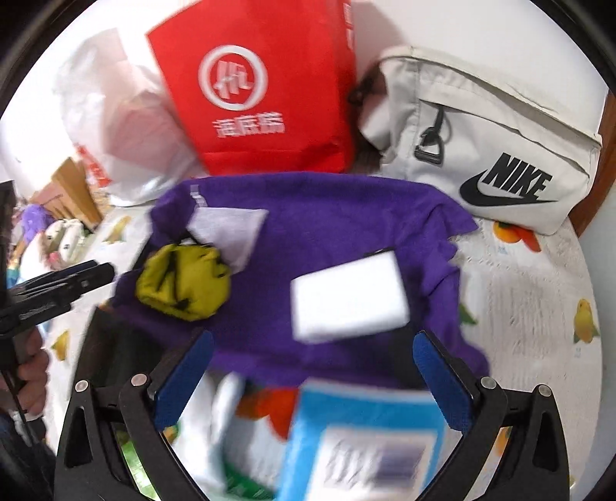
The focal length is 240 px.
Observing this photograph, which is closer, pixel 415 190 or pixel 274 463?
pixel 274 463

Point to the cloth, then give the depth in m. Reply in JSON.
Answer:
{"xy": [327, 216], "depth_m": 0.258}

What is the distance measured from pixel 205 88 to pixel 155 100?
6.49 inches

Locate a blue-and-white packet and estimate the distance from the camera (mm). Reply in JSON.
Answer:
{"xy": [366, 436], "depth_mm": 99}

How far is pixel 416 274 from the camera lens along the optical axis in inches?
7.77

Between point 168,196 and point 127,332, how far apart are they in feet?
0.661

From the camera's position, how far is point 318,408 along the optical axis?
4.39 inches

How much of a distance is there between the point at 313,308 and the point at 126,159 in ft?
1.104

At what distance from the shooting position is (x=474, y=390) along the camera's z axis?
58mm

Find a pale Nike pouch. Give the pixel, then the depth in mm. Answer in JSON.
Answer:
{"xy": [493, 154], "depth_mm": 170}

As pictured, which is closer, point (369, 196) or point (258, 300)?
point (258, 300)

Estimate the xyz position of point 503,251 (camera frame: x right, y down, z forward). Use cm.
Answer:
(22.3, -1.3, 21.3)

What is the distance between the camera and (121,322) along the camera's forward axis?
0.503 ft

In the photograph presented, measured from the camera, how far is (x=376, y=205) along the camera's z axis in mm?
249

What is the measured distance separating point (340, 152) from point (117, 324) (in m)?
0.295

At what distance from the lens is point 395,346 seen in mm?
168

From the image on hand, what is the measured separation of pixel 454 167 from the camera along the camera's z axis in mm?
201

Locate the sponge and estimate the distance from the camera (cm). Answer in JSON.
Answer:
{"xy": [349, 297], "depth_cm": 16.1}

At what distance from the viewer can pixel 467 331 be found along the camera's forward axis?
17.6cm

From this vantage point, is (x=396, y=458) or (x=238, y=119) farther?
(x=238, y=119)

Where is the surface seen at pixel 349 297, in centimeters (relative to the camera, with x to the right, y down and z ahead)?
(2.5, 2.4, 16.1)
